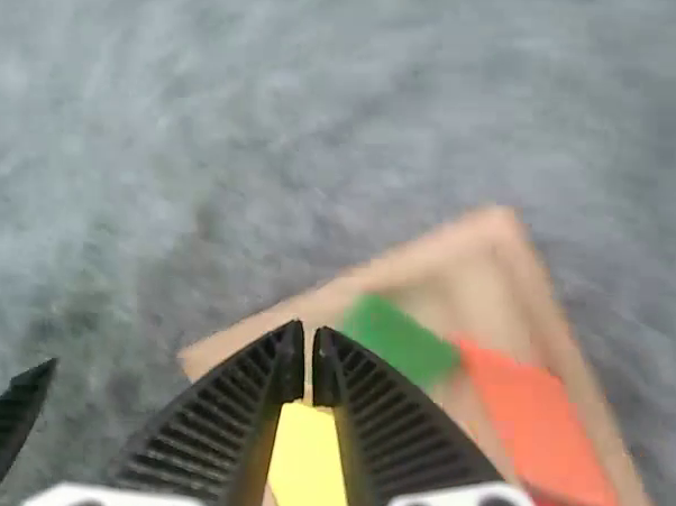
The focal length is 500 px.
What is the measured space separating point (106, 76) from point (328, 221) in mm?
94

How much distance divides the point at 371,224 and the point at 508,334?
0.06 meters

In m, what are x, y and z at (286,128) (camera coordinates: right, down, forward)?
(-0.018, -0.043, 0.177)

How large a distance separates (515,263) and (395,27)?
90mm

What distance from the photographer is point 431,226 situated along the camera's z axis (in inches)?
6.84

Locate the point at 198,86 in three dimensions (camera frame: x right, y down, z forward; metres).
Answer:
(-0.049, -0.058, 0.179)

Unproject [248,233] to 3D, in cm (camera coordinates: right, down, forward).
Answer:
(-3.1, -0.7, 17.7)

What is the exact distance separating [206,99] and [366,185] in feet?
0.21

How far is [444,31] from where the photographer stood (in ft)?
0.57

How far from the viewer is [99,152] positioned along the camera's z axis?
0.18 m

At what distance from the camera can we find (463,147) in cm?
17.4

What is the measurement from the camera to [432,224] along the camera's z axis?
0.17 meters

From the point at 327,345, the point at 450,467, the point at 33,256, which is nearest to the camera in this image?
the point at 450,467

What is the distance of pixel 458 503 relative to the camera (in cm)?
7.5

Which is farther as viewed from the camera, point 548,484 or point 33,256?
point 33,256

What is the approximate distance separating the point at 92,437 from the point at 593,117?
205 mm

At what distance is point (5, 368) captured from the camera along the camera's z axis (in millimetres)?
182

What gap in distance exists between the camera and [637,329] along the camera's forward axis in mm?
169

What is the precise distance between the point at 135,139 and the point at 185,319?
66 millimetres

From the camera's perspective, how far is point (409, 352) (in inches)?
6.18

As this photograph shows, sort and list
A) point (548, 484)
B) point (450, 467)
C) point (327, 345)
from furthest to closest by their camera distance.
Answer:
point (548, 484), point (327, 345), point (450, 467)

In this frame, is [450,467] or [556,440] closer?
[450,467]

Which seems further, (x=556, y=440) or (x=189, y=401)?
(x=556, y=440)
